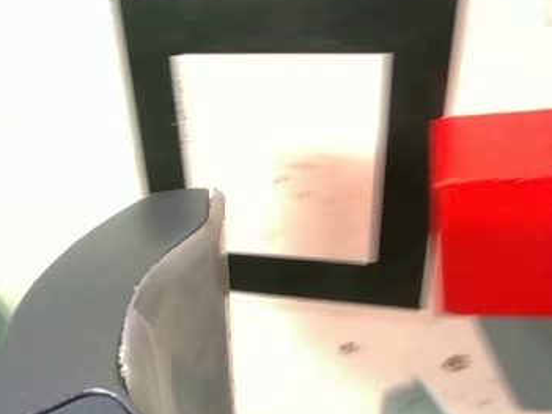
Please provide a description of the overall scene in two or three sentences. A thick black square outline lies on a bright, whitish surface, with a red block at the right side of the view. A grey, curved part, apparently belonging to the gripper, occupies the lower left and covers a corner of the outline. The image is somewhat blurred and overexposed, and a few small dark marks are visible on the surface near the bottom.
Give the depth of the red cube near x=529, y=210 relative to the camera. 14.6 cm
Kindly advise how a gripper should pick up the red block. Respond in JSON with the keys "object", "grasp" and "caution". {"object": "red block", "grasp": "Centre the gripper over the block and close the fingers evenly on two opposite flat sides.", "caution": "Bring the whole block into view before grasping, and avoid pushing it sideways during the approach."}
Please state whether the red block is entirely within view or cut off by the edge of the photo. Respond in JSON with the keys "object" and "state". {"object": "red block", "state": "cut off by the right edge of the photo"}
